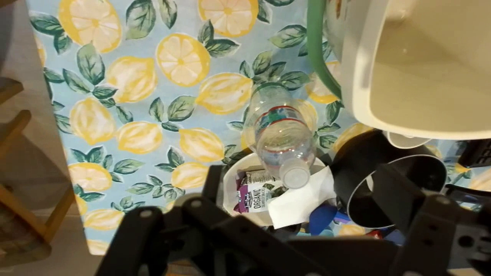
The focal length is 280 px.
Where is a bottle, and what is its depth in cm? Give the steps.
Location: (278, 137)
Edges: (253, 150), (305, 123)
Size in pixels = sqrt((305 - 253)^2 + (150 - 123)^2) = 59 px
Physical size: about 6.5 cm
Depth = focal length * physical size / size in pixels = 280 * 6.5 / 59 = 30.8 cm
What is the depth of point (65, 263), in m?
1.49
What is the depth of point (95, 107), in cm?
43.9
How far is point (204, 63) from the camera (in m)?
0.41
